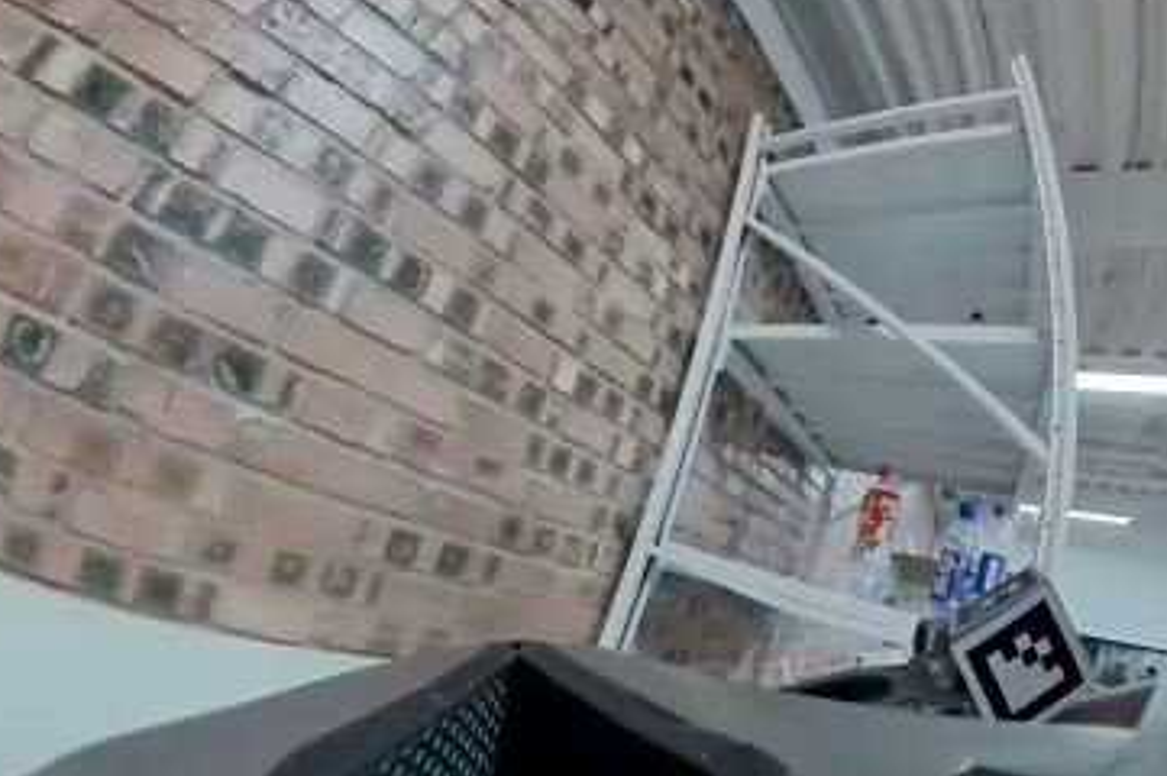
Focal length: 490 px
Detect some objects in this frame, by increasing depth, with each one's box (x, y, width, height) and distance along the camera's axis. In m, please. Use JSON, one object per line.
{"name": "clear plastic bottle", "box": [934, 501, 46, 113], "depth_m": 0.612}
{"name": "clear plastic bottle", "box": [850, 466, 52, 135], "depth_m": 0.640}

